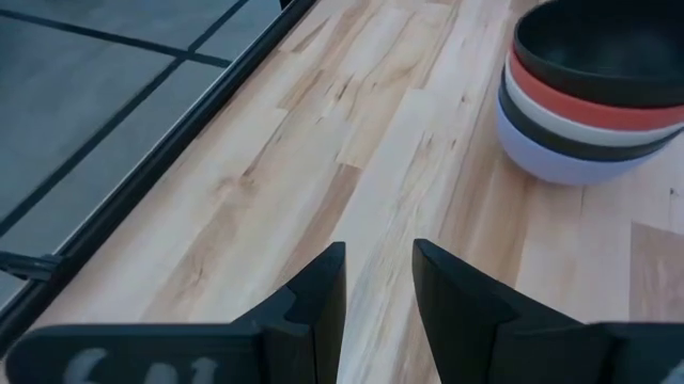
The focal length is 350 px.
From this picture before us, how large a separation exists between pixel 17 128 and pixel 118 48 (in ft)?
2.443

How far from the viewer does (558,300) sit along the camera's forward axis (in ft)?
0.969

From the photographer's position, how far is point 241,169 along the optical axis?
411 millimetres

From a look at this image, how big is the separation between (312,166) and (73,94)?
2237mm

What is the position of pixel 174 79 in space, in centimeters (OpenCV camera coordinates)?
(-96.2, -65.7, 194.2)

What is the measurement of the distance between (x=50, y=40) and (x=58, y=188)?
144.8 centimetres

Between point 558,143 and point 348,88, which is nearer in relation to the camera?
point 558,143

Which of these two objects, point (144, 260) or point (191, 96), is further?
point (191, 96)

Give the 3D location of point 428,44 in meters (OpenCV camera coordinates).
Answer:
(0.123, -0.224, 0.510)

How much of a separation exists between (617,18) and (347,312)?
1.121 ft

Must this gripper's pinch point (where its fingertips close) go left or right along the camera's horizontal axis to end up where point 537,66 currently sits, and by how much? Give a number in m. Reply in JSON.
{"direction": "right", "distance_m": 0.129}

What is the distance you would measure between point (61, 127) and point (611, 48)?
2.300 metres

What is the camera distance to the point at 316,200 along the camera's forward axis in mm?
376

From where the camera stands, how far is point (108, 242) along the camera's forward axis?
37.0 centimetres

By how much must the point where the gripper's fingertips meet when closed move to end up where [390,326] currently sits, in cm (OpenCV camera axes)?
(2.9, 9.4, 18.8)

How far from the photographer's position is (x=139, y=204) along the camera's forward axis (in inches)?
15.54

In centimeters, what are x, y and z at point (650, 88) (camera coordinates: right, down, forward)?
(19.4, -6.9, 21.8)

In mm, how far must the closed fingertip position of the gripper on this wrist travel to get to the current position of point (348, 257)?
231

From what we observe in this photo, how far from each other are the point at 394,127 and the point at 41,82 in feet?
8.407

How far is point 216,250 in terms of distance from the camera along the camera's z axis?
1.161 feet

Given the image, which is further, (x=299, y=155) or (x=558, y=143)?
(x=299, y=155)

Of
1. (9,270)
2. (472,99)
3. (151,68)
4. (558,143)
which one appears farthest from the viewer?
(151,68)

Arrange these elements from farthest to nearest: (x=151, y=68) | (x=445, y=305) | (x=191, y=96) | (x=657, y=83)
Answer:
(x=151, y=68) → (x=191, y=96) → (x=657, y=83) → (x=445, y=305)

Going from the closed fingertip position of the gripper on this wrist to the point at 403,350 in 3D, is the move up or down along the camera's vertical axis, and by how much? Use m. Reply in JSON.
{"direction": "down", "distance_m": 0.110}

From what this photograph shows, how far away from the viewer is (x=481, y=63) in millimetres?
475

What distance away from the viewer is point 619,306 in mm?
288

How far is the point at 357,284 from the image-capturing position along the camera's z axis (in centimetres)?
32.1
